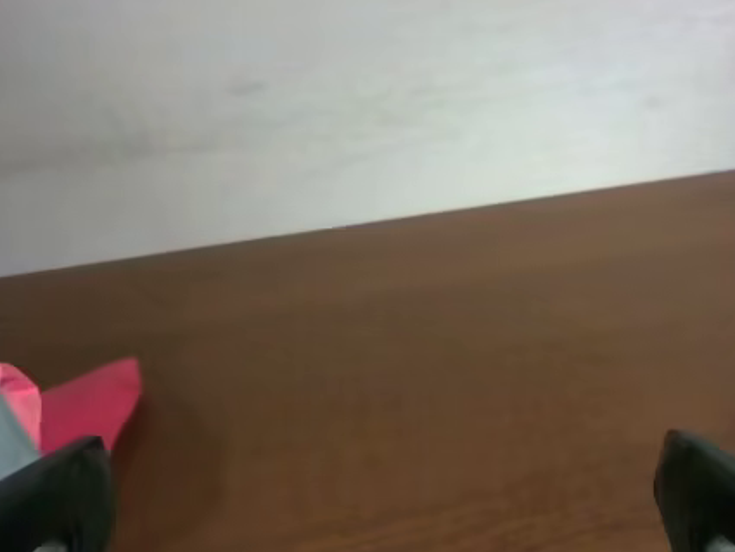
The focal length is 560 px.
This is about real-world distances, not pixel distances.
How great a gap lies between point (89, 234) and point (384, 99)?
35.9 centimetres

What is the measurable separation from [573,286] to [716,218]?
21.2 centimetres

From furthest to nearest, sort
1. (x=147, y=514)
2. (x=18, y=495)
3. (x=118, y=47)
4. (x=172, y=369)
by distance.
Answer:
(x=118, y=47) → (x=172, y=369) → (x=147, y=514) → (x=18, y=495)

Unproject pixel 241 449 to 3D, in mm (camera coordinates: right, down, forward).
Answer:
(-86, 119, 391)

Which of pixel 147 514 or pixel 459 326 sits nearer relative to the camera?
pixel 147 514

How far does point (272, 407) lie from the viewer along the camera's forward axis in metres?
0.422

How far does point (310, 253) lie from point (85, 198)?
24.8 cm

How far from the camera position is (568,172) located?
658 millimetres

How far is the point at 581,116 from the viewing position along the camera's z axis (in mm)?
625

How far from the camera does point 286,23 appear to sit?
544 mm

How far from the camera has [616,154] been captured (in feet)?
2.144

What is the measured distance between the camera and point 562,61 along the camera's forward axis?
0.590 meters

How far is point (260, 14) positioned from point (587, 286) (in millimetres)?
402

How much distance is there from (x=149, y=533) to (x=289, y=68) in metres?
0.430

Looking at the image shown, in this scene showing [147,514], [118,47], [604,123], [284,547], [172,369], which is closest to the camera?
[284,547]

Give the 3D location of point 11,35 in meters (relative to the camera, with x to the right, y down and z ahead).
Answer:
(-0.330, -0.223, 0.524)

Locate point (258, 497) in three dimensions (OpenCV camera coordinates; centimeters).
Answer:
(-6.8, 13.8, 35.7)

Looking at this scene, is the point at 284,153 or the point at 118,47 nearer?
the point at 118,47

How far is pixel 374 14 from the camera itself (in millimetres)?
548

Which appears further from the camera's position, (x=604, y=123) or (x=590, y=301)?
(x=604, y=123)

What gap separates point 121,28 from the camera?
53.1 cm

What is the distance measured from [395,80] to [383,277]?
0.208 metres

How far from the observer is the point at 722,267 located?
50.9cm
